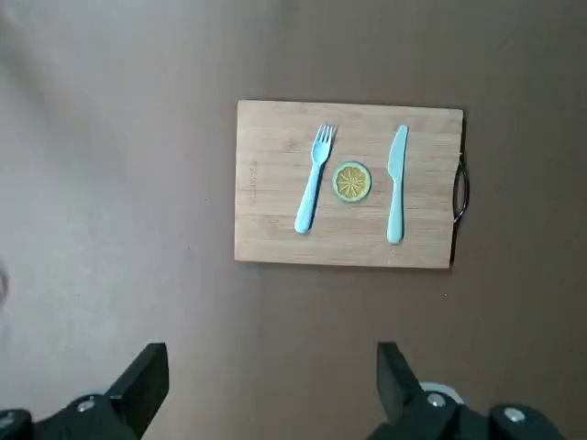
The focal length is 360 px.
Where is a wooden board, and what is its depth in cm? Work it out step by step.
Pixel: (265, 230)
Edges: (236, 180), (467, 189)
Size in the image = √((467 − 236)² + (189 − 180)²) = 231 px
Physical size ≈ 35.3 cm
Depth = focal length × physical size ÷ size in the image = 360 × 35.3 ÷ 231 = 55.0 cm
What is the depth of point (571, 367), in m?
0.57
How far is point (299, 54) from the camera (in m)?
0.53
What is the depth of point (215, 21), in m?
0.52
